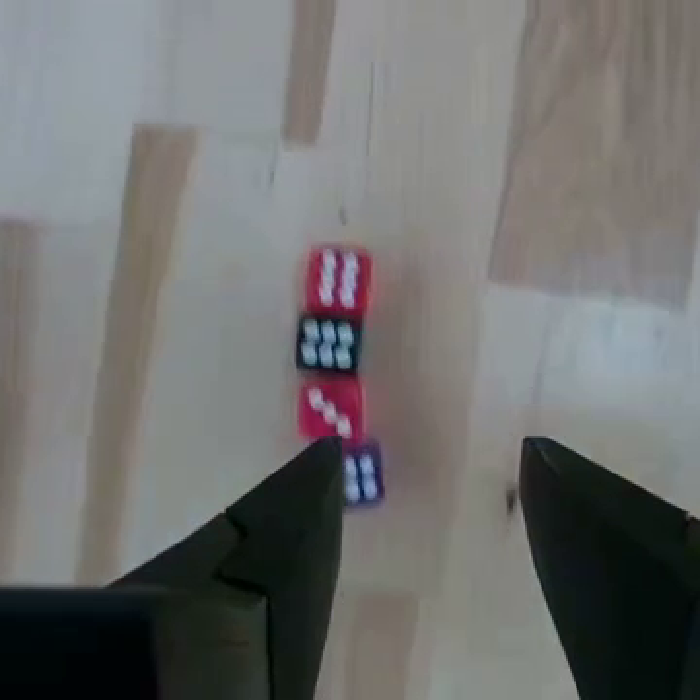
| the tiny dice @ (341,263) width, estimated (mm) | 14 |
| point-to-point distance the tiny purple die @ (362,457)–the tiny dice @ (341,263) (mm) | 42 |
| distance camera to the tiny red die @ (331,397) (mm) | 137 |
